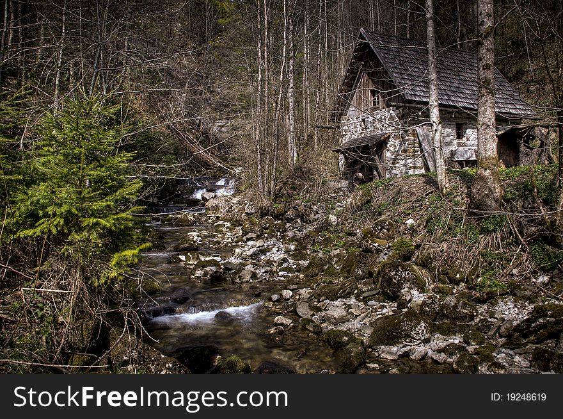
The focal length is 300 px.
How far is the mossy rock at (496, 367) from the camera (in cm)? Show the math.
Edges: (487, 369), (506, 369)
Real size ≈ 26.0 cm
Size in pixels = 506 − 487 = 19 px
Depth = focal length × real size / size in pixels = 300 × 26.0 / 19 = 410.5 cm
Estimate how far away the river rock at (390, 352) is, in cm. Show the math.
Edges: (378, 352), (399, 352)
Real size ≈ 33.5 cm
Size in pixels = 399 − 378 = 21 px
Depth = focal length × real size / size in pixels = 300 × 33.5 / 21 = 478.6 cm
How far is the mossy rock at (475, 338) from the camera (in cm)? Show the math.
Edges: (462, 338), (485, 338)
Real size ≈ 36.3 cm
Size in pixels = 485 − 462 = 23 px
Depth = focal length × real size / size in pixels = 300 × 36.3 / 23 = 473.5 cm
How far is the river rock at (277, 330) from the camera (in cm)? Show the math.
Edges: (268, 329), (284, 331)
Real size ≈ 32.2 cm
Size in pixels = √((284 − 268)² + (331 − 329)²) = 16 px
Depth = focal length × real size / size in pixels = 300 × 32.2 / 16 = 603.8 cm
